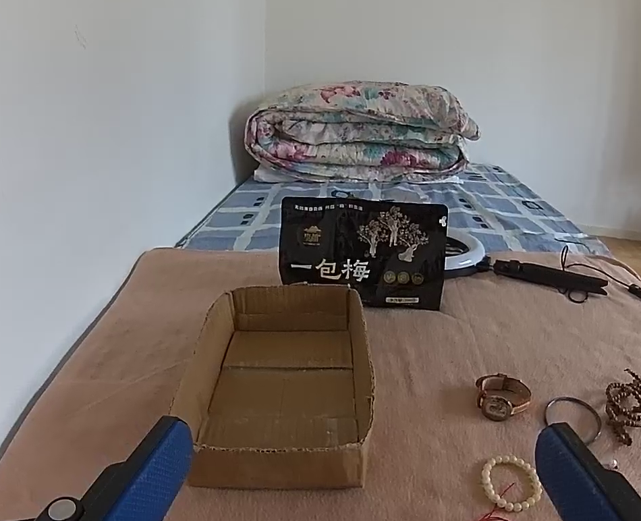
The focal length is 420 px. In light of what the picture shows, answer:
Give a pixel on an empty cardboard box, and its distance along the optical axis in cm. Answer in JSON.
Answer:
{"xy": [284, 378], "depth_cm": 44.9}

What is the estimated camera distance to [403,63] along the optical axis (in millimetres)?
1613

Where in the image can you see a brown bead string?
(629, 403)

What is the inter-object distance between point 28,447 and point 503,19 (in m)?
2.023

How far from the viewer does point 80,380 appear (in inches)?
17.51

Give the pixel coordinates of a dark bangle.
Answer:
(572,417)

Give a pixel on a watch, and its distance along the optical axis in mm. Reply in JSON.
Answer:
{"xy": [501, 397], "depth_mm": 409}

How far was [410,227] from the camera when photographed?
1.871ft

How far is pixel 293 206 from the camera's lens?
59.5 centimetres

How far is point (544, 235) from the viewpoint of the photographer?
0.884 meters

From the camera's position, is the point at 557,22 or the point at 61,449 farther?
the point at 557,22

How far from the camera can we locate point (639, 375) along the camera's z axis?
0.410 meters

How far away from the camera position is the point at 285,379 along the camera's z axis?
449 millimetres

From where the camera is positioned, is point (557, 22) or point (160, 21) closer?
point (160, 21)

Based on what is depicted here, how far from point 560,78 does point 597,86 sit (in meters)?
0.209

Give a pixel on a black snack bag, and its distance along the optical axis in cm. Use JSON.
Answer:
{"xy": [363, 254], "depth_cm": 58.7}

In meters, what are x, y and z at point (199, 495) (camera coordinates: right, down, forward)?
(-0.111, 0.201, 0.312)

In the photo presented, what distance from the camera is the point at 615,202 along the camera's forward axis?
5.702 ft

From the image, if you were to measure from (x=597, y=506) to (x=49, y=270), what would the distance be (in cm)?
59.8

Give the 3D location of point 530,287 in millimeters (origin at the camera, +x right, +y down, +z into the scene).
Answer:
(356, 40, 646)

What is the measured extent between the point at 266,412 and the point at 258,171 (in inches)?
41.09

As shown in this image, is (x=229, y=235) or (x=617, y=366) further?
(x=229, y=235)

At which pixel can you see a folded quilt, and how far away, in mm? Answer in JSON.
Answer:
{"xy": [358, 132], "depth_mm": 1287}
